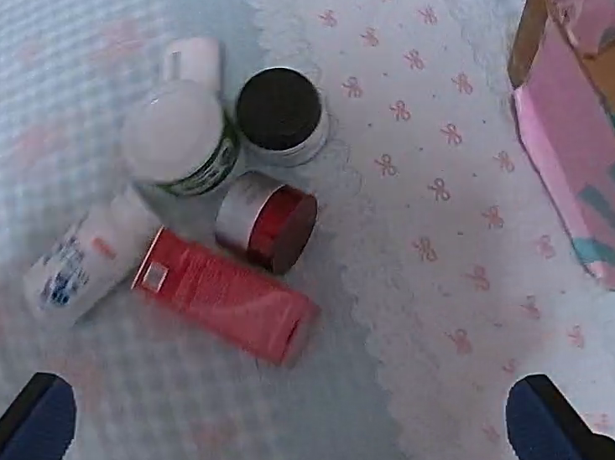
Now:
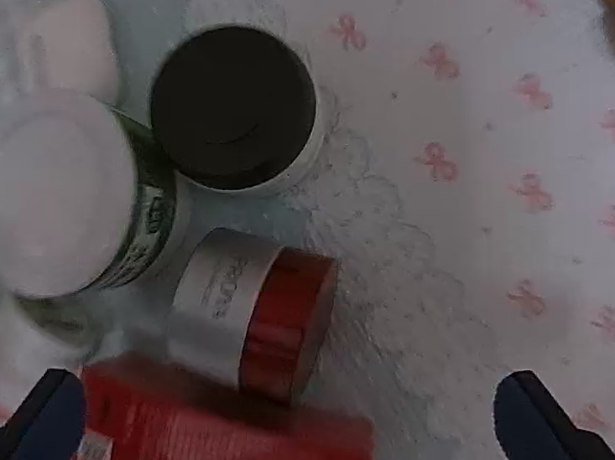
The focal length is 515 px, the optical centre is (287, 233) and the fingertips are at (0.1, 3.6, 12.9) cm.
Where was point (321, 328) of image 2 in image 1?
[301, 241]
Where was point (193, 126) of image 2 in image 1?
[254, 112]
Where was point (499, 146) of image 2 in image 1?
[424, 161]
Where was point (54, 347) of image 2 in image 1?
[149, 214]
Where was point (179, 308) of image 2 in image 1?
[223, 208]
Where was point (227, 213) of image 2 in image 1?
[265, 167]
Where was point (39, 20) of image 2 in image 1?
[178, 44]
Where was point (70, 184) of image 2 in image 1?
[187, 128]
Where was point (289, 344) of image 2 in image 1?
[277, 228]
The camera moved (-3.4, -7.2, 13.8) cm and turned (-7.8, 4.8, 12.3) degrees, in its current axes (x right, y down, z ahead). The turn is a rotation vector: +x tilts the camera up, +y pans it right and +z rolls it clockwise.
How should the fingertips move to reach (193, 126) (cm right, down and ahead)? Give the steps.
In image 1: (254, 112)
Lens distortion: small
With the camera's turn undone = (254, 112) rotated by (7.8, -4.8, -12.3) degrees = (174, 49)
Shift in y = 49 − 126 = -77 px
Pixels from centre = 49 − 233 = -184 px
Depth = (focal length × move down − pixels from centre × move ahead) ÷ shift = (515 × (-7.2) − (-184) × 13.8) ÷ (-77) = (-3708 − (-2539.2)) ÷ (-77) = -1168.8 ÷ (-77) = 15.2 cm
Right of the camera = (x − centre x) × depth ÷ focal length = (193 − 287) × 15.2 ÷ 515 = -2.8 cm
Down from the camera = (y − centre y) × depth ÷ focal length = (126 − 233) × 15.2 ÷ 515 = -3.2 cm
Offset = (right, down, depth) − fingertips = (-2.8, -3.2, 15.2) − (0.1, 3.6, 12.9) = (-2.9, -6.8, 2.3) cm
Would closing now pinch that exact spot? no
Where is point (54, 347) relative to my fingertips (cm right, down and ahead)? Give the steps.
In image 1: (149, 214)
Lens distortion: large, but it has little effect on this depth
With the camera's turn undone = (149, 214) rotated by (7.8, -4.8, -12.3) degrees = (92, 178)
Shift in y = 178 − 347 = -169 px
Pixels from centre = 178 − 233 = -55 px
Depth = (focal length × move down − pixels from centre × move ahead) ÷ shift = (515 × (-7.2) − (-55) × 13.8) ÷ (-169) = (-3708 − (-759)) ÷ (-169) = -2949 ÷ (-169) = 17.4 cm
Right of the camera ≈ -8.7 cm
Down from the camera ≈ 4.3 cm
Offset = (right, down, depth) − fingertips = (-8.7, 4.3, 17.4) − (0.1, 3.6, 12.9) = (-8.8, 0.7, 4.5) cm
Would closing now pinch that exact spot? no
